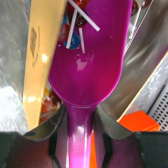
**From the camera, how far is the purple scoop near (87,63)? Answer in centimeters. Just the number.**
13.0

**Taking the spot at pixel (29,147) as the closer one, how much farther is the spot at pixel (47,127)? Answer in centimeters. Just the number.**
4.2

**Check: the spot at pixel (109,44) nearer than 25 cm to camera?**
Yep.

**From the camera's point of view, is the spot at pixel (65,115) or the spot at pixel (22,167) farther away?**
spot at pixel (65,115)

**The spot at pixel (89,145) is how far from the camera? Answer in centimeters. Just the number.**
13.6

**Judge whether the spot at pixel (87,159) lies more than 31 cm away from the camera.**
Nope.

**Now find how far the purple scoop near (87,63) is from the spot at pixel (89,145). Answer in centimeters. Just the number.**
7.6

